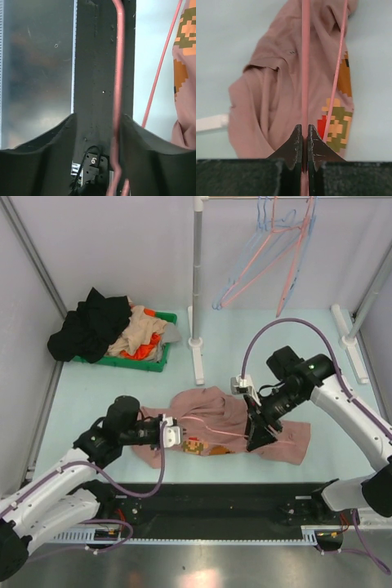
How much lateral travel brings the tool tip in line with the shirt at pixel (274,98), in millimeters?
For the shirt at pixel (274,98): 50 millimetres to the left.
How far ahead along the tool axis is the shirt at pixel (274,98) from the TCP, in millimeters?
109 millimetres forward.
